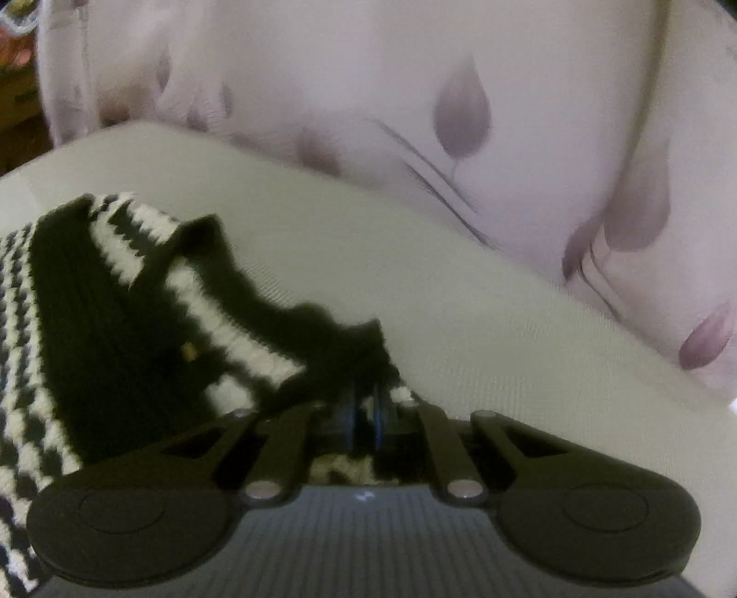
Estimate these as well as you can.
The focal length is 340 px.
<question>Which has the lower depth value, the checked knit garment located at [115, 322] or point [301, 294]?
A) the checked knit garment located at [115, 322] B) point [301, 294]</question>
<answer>A</answer>
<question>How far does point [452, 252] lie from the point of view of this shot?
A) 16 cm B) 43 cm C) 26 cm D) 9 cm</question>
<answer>C</answer>
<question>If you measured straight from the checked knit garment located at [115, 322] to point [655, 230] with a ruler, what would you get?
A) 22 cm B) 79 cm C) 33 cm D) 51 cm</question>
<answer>C</answer>
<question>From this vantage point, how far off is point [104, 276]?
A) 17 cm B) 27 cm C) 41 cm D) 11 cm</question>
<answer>A</answer>
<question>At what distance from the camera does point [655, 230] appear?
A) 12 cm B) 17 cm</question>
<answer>B</answer>
